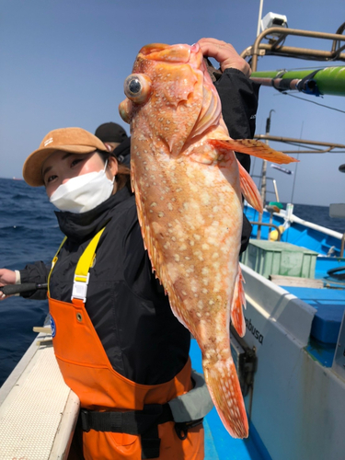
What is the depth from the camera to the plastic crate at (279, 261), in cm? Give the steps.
Edges: (241, 257), (315, 264)
Physical size across the view ≈ 30.0 cm
Size in the image = √((315 − 241)² + (264 − 257)²) = 74 px
Focal length ≈ 320 px
Distance = focal length × physical size / size in the image = 320 × 30.0 / 74 = 129.7 cm
